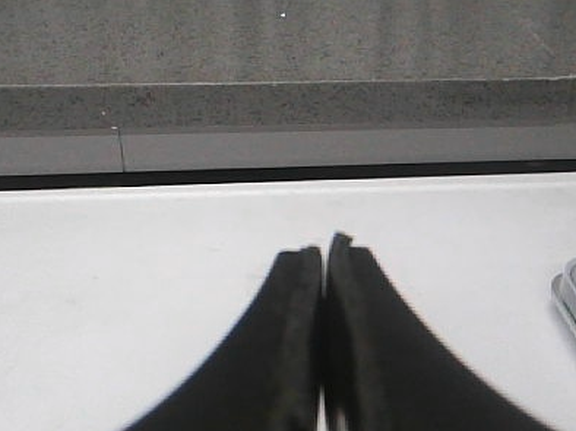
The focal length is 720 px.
* **the spot at [307, 249] distance from viewpoint:** 12.6 cm
* **sensor-to-spot at [146, 56] distance:** 60.3 cm
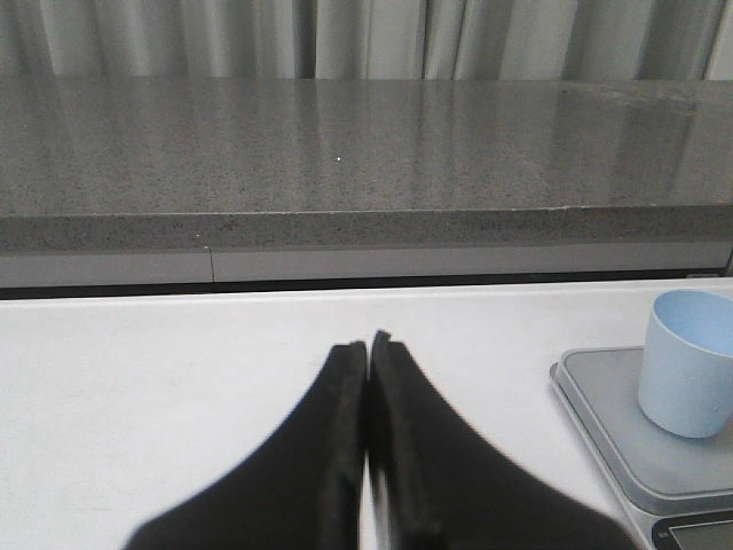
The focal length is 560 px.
* **the spot at [171, 352] distance from viewpoint:** 51.8 cm
* **sensor-to-spot at [657, 269] distance:** 65.7 cm
